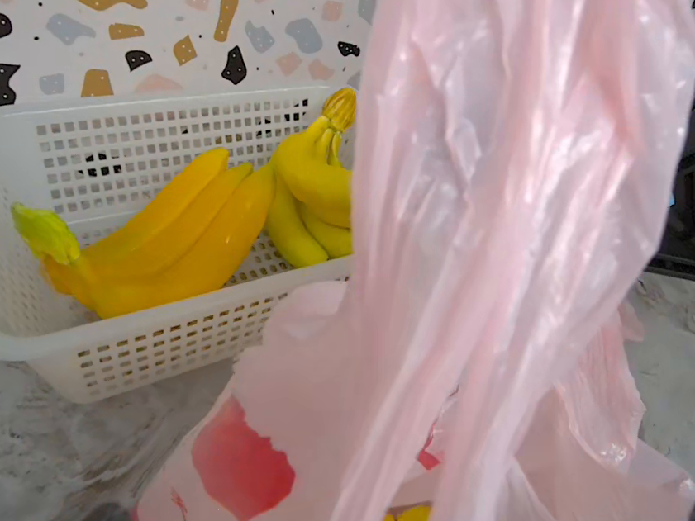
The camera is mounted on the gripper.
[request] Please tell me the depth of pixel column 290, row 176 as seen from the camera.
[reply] 0.487 meters.
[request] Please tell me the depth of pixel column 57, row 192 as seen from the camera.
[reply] 0.512 meters.
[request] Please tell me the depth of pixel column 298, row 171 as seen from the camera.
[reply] 0.481 meters.
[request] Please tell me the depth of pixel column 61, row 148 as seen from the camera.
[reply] 0.499 meters.
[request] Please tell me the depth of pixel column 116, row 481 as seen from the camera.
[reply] 0.384 meters.
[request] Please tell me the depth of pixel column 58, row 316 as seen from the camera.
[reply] 0.454 meters.
